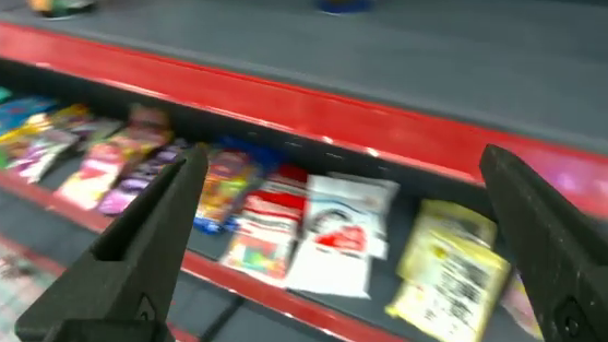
d(pixel 599,198, pixel 396,16) (cm): 28.3
pixel 520,23 vs pixel 143,12 nearer: pixel 520,23
closest between pixel 416,317 and pixel 396,16: pixel 396,16
closest between pixel 270,60 and pixel 393,247: pixel 270,60
distance from camera to pixel 599,198 (cm): 23.9
